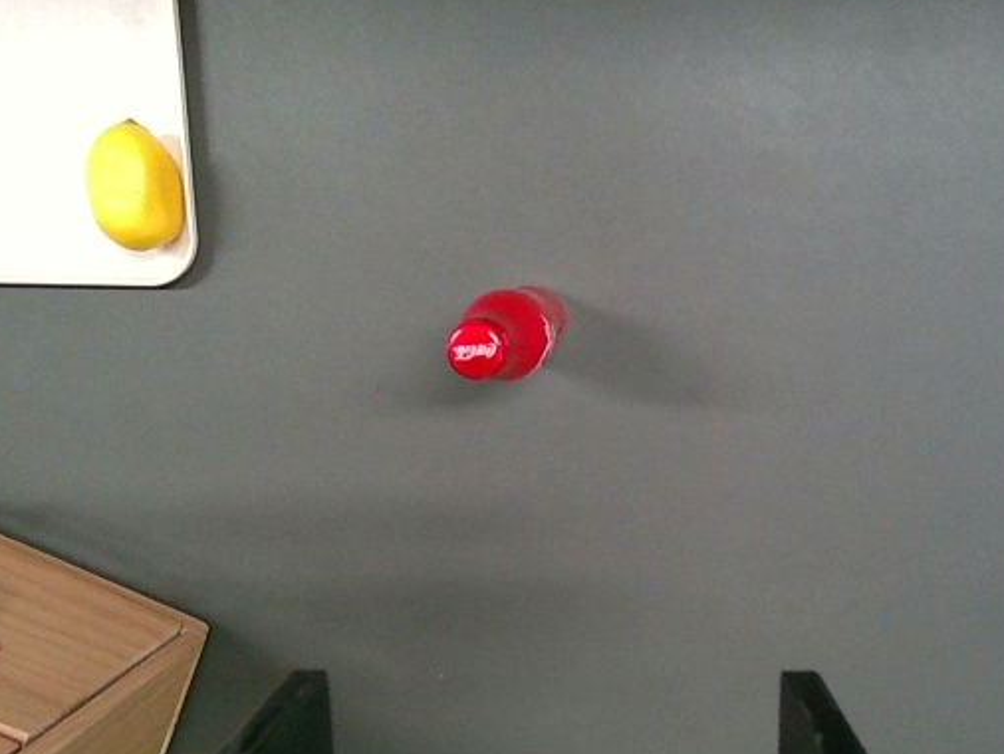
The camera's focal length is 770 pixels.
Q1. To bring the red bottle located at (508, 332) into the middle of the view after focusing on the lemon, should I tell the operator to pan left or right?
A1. right

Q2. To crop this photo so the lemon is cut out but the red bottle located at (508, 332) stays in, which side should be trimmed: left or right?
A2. left

